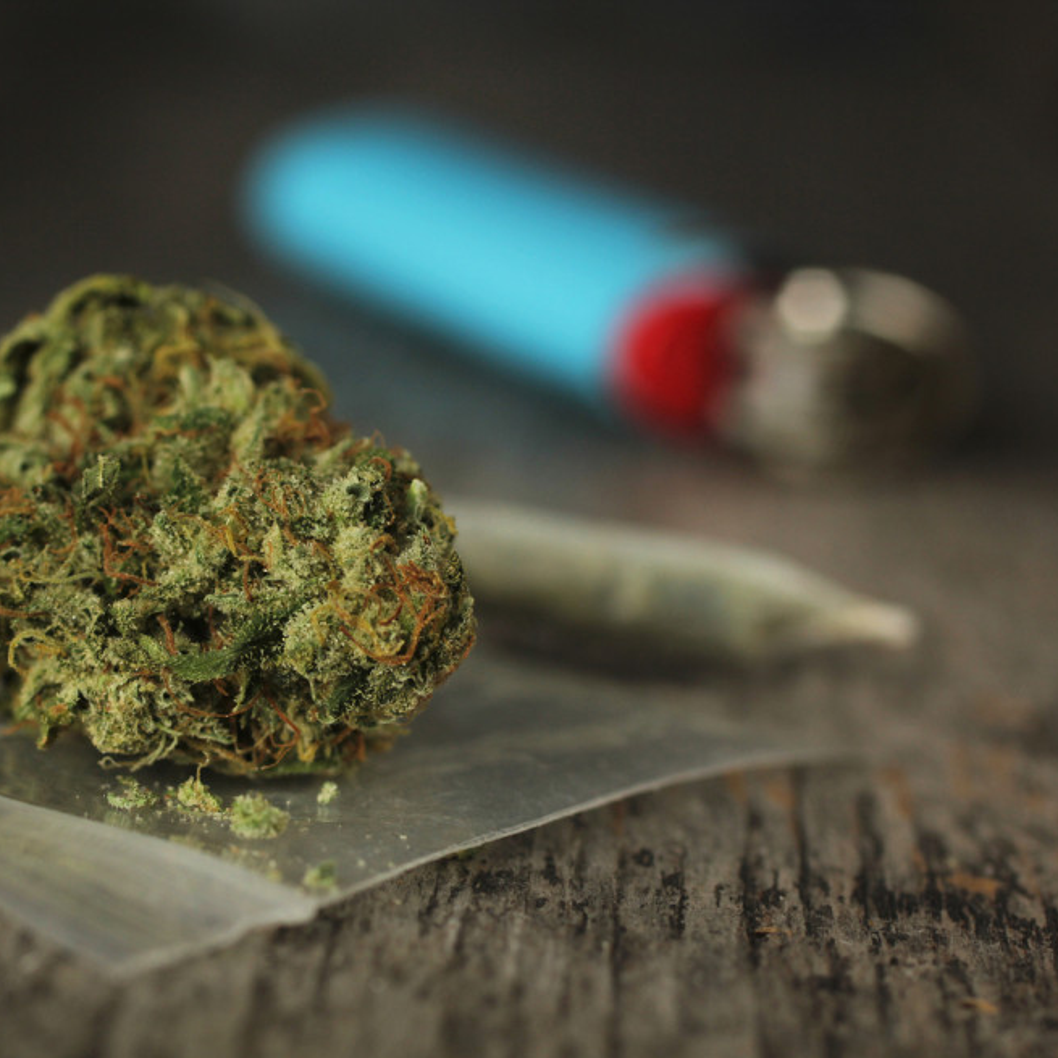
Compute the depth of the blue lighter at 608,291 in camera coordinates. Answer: 216 mm.
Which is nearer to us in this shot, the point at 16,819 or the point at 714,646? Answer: The point at 16,819.
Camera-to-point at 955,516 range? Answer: 211 mm.
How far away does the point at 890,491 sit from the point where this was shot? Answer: 214 mm.
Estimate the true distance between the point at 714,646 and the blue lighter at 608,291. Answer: 50 mm.
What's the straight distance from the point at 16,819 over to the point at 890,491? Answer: 104 mm.
